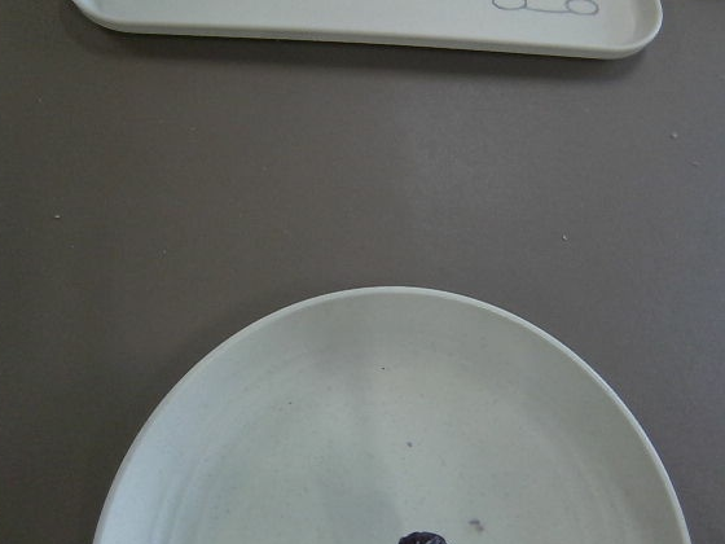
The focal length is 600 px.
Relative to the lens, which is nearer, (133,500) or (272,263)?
(133,500)

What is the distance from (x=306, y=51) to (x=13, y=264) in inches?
6.58

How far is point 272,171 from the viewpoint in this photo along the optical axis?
0.910 feet

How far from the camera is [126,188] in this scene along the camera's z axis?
0.880 ft

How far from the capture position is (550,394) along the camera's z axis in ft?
0.749

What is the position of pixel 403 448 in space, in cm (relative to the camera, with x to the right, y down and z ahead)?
(1.6, 6.8, 22.9)

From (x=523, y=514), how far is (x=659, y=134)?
7.90 inches

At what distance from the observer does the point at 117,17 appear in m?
0.289

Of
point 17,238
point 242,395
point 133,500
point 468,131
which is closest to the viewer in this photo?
point 133,500

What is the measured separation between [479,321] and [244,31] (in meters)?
0.182

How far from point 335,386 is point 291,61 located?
0.166 m

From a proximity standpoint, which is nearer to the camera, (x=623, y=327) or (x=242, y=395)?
(x=242, y=395)

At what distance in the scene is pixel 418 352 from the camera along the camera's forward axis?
237 mm

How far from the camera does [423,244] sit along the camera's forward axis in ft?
0.882

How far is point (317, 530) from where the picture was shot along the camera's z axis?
216 millimetres

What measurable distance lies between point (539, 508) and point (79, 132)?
0.253m

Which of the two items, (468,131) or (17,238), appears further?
(468,131)

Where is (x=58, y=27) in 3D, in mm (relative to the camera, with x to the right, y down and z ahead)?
(-148, -119, 299)

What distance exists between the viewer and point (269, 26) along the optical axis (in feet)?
0.967

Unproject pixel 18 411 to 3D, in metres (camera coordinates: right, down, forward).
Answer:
(-0.130, 0.053, 0.228)

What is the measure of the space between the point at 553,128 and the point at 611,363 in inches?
4.69

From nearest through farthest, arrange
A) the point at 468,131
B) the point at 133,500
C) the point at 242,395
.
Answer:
the point at 133,500, the point at 242,395, the point at 468,131

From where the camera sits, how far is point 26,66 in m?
0.289
